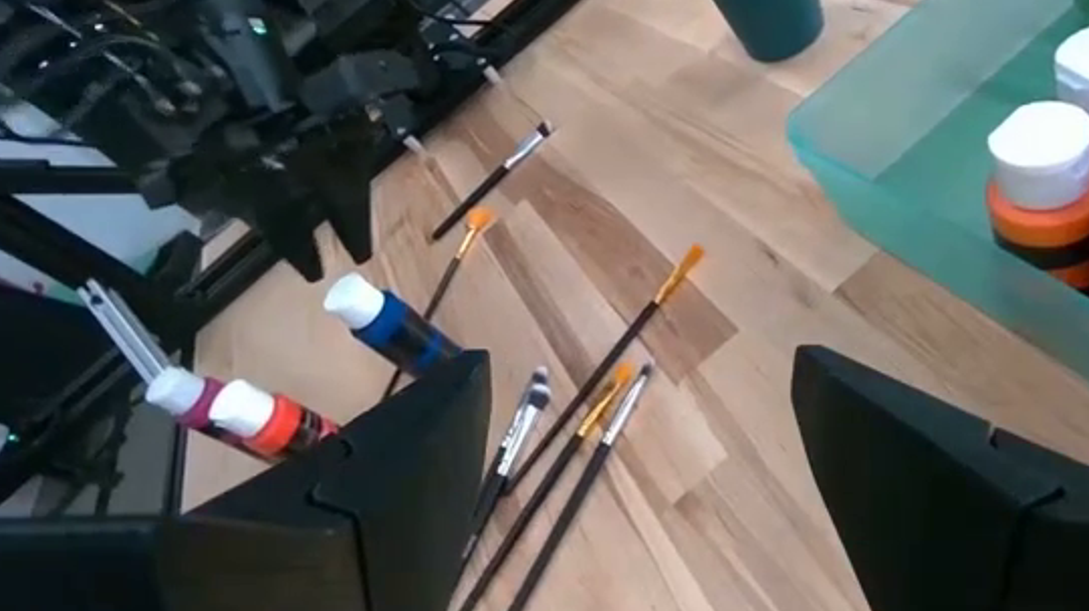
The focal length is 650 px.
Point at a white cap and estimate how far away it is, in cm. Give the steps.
Location: (1043, 138)
Endpoints: (1041, 103), (1041, 208)
Size in the image = 208 − 103 = 105 px
True size ≈ 3.2 cm
Depth = focal length × true size / size in the image = 650 × 3.2 / 105 = 19.8 cm
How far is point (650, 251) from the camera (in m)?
0.402
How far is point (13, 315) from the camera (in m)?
2.505
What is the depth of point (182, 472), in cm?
53.4
